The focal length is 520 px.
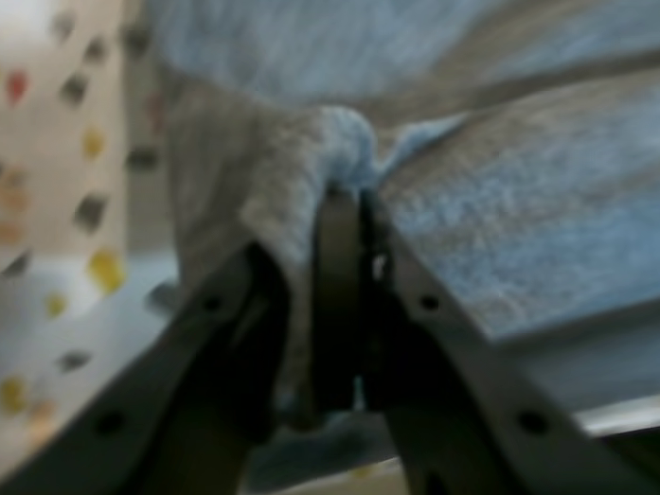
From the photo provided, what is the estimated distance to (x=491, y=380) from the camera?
70 mm

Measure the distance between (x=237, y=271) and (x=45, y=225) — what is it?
103 millimetres

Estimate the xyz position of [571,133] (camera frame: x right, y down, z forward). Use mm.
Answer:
(78, -37, 167)

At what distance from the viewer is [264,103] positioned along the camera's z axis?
159 millimetres

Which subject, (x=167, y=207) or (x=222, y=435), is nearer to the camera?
(x=222, y=435)

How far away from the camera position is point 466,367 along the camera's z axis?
0.071 meters

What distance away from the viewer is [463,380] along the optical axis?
0.227ft

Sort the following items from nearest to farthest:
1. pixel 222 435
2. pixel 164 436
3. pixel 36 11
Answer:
pixel 164 436 → pixel 222 435 → pixel 36 11

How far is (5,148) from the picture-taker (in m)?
0.160

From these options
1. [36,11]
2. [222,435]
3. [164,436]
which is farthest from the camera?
[36,11]

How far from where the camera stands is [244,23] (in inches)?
6.18

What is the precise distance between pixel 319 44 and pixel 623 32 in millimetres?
101

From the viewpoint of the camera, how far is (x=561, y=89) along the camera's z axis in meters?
0.171

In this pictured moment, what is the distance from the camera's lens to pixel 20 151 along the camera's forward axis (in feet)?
0.528

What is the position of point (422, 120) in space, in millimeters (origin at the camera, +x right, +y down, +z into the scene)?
(30, -41, 167)

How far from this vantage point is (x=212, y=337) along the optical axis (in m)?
0.080

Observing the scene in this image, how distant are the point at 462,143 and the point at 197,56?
0.285 ft

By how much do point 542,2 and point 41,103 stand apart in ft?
0.536

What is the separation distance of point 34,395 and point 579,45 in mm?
219

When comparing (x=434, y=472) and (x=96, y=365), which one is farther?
(x=96, y=365)

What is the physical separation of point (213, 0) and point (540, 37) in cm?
10.5

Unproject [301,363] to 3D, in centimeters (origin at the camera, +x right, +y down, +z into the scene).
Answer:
(-0.6, 2.3, 10.1)
